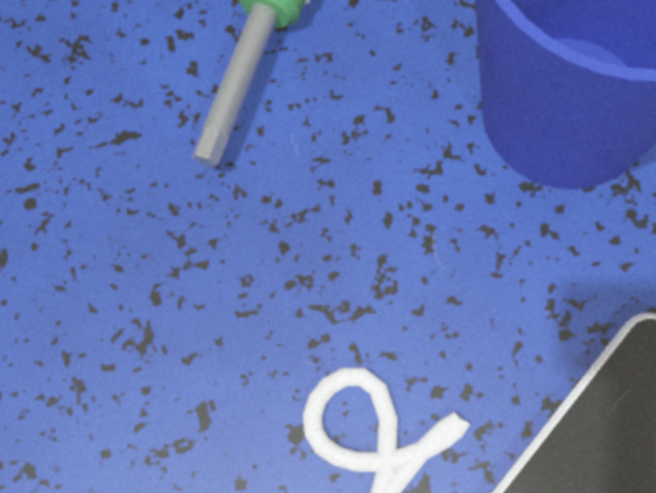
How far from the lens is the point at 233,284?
27.5 centimetres

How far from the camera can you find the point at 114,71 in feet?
0.997

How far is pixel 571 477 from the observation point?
0.239m

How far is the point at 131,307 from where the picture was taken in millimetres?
275

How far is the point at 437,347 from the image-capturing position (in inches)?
10.37

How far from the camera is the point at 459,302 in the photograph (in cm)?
26.8

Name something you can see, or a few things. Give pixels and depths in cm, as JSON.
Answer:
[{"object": "cup", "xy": [622, 12], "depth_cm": 27.4}]

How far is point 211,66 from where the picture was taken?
302 mm
